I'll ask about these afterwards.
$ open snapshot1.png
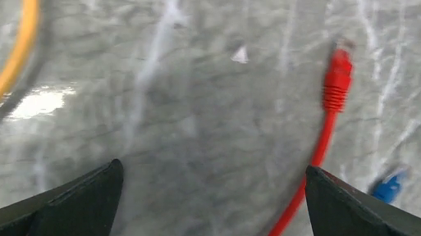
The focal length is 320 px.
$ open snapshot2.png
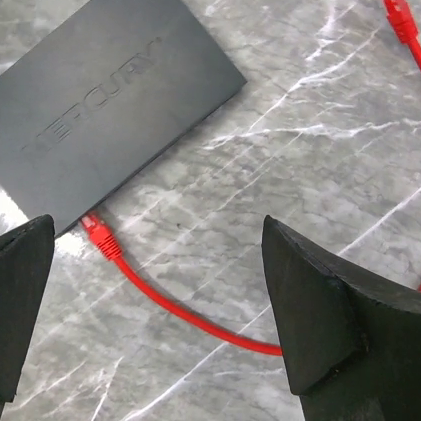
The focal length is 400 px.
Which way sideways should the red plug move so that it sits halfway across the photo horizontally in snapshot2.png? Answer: left
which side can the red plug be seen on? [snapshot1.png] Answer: right
